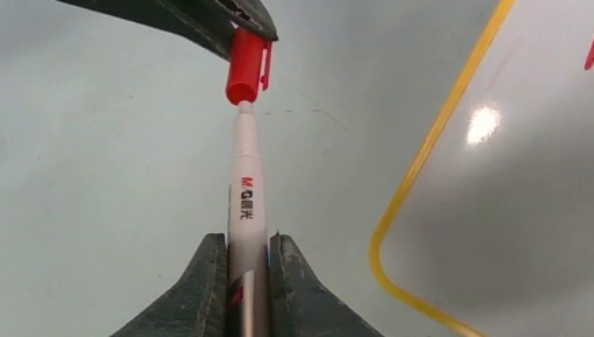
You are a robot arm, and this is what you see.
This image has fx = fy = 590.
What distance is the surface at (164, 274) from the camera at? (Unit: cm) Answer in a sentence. The z-distance from the camera to the surface at (164, 274) is 31cm.
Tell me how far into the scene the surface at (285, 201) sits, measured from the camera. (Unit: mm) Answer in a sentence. The surface at (285, 201) is at a depth of 356mm.
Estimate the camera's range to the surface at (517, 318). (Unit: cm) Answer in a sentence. The distance from the camera to the surface at (517, 318) is 30cm.
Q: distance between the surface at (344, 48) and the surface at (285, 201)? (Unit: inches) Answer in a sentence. Going straight from the surface at (344, 48) to the surface at (285, 201) covers 6in.
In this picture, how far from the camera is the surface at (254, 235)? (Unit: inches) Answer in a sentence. The surface at (254, 235) is at a depth of 5in.
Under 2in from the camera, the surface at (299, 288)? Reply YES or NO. NO
